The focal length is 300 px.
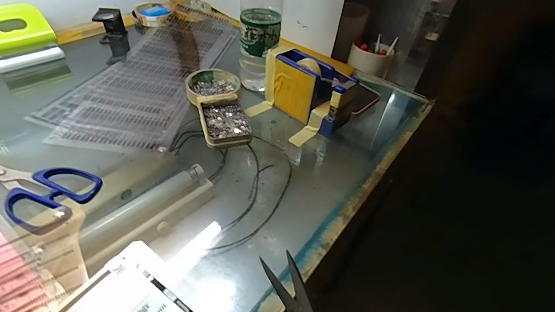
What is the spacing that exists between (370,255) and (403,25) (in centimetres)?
76.9

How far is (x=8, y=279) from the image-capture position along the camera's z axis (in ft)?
0.845

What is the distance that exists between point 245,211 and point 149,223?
0.160 meters

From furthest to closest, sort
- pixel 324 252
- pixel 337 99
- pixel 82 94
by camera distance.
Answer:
pixel 82 94 > pixel 337 99 > pixel 324 252

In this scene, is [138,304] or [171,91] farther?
[171,91]

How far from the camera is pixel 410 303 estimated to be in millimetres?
1027

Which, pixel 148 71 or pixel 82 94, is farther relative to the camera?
pixel 148 71

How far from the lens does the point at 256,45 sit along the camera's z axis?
0.450 meters

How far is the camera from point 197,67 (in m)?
0.556

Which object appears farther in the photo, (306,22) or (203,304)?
(306,22)

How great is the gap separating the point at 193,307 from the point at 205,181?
205mm

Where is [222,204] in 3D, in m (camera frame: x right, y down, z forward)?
(-0.100, 0.088, 0.547)

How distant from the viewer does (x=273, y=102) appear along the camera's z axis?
0.477 meters

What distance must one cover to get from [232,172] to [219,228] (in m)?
0.132

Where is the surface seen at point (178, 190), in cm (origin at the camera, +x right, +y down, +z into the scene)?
(-16.2, 5.6, 49.4)

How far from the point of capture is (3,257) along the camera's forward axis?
27.1 centimetres

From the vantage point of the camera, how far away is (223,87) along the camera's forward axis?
1.663 ft

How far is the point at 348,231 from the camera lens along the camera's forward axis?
1070mm

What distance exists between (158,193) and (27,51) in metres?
0.332

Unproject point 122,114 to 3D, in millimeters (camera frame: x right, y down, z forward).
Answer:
(-222, -59, 433)

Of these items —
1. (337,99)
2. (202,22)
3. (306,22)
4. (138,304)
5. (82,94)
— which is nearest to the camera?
(138,304)

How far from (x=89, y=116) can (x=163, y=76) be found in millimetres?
142

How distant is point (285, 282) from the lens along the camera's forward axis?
11.46 inches
